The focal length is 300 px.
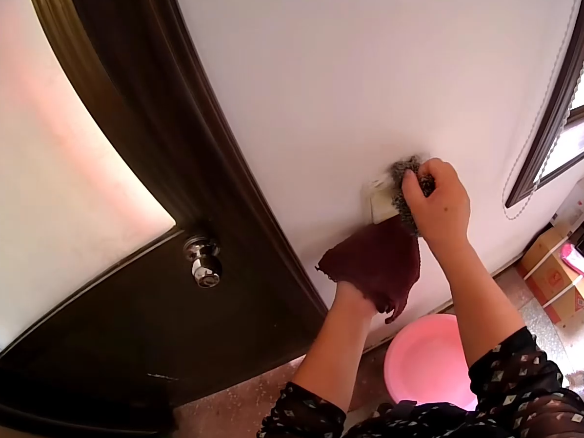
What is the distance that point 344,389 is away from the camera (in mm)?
311

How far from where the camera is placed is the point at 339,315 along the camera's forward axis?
1.119 ft

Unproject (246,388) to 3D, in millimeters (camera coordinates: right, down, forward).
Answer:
(-245, 758, 1207)

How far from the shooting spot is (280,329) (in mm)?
1078

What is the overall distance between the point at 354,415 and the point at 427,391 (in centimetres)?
42.2

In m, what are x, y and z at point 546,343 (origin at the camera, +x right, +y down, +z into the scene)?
(1.096, 0.568, 0.885)

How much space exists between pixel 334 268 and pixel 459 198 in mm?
171

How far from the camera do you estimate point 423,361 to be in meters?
0.79

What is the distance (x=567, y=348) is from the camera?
2.733 ft

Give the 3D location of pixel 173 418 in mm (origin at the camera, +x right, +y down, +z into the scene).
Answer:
(-650, 942, 1154)

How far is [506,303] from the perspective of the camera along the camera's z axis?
0.25m

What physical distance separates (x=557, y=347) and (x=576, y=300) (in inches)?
11.57

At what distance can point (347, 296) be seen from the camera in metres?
0.35

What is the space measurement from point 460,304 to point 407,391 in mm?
676

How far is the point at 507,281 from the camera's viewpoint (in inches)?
44.34

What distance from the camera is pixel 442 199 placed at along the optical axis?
0.30 m
